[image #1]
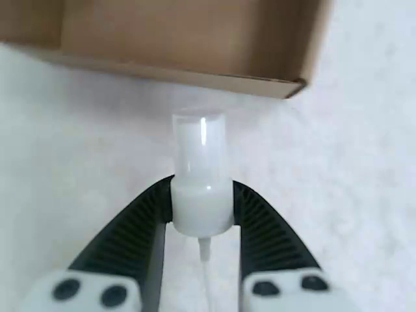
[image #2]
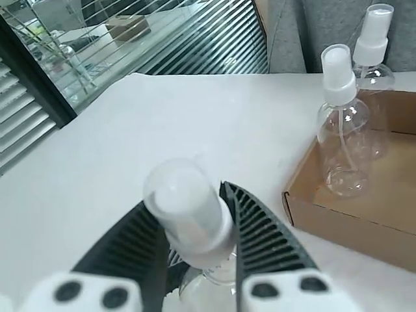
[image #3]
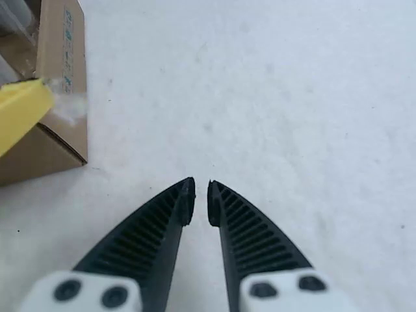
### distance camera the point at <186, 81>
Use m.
0.243 m

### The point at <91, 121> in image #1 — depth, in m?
0.201 m

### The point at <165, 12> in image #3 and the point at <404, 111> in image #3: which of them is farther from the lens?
the point at <165, 12> in image #3

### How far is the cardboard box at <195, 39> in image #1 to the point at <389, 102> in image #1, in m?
0.131 m

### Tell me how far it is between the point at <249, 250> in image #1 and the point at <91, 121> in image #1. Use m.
0.152 m

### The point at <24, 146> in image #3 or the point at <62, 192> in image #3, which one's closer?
the point at <24, 146> in image #3

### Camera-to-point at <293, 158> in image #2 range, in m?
0.384 m

